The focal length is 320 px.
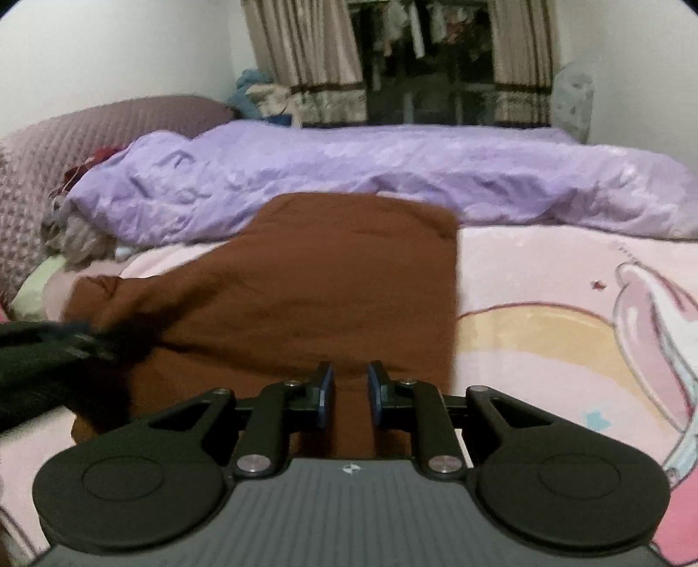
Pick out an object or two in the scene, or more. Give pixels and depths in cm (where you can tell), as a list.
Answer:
- crumpled purple duvet (393,175): 59.8 cm
- quilted headboard (87,135): 90.2 cm
- brown garment (332,271)
- clothes rack (436,57): 250.8 cm
- pink sheet (545,314): 32.9 cm

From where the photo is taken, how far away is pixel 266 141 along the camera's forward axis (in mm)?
1417

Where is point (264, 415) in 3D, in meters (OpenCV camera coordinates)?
(-0.022, 0.031, 0.078)

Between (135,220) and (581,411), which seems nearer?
(581,411)

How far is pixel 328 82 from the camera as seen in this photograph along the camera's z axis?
2.10m

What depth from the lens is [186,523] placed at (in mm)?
37

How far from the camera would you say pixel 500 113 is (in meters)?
2.06

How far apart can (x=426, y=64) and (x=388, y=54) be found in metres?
0.39

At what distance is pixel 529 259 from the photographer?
429mm

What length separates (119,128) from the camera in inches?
42.20

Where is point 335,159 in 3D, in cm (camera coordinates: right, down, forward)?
(-3.6, -33.2, 77.5)

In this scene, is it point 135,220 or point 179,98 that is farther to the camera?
point 179,98

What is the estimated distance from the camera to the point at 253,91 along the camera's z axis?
2.17m

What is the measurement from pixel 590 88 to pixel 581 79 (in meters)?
0.10

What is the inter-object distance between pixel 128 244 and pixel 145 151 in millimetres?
390

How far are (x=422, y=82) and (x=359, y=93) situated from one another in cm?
106.6

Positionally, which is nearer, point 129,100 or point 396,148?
point 396,148

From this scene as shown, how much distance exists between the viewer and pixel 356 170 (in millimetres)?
729
